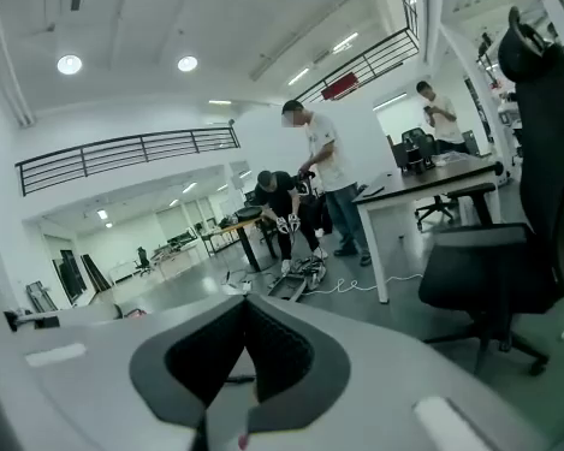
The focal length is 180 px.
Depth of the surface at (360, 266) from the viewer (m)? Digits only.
1.79
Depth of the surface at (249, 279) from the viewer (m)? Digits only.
2.39
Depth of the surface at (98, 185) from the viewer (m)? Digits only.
2.59
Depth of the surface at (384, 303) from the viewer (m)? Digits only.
1.19
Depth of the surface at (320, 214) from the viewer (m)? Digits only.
3.17
